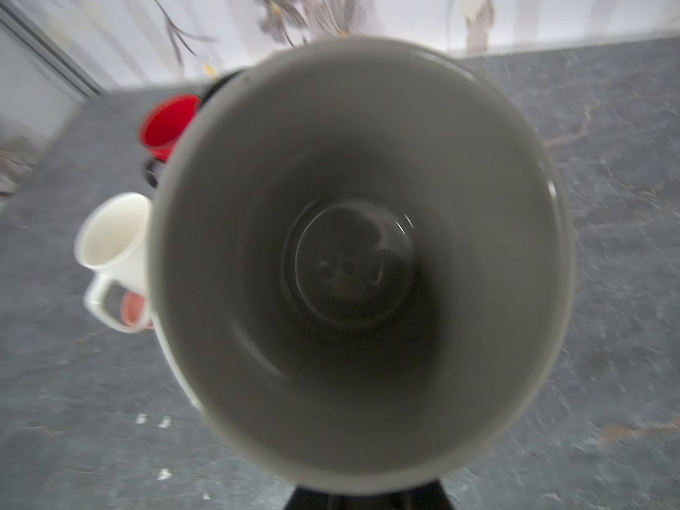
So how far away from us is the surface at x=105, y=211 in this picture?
33.1 centimetres.
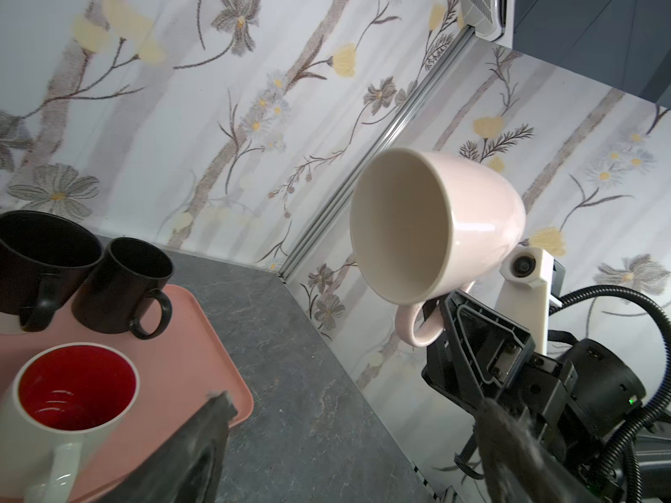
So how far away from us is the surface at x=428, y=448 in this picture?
69.8 centimetres.
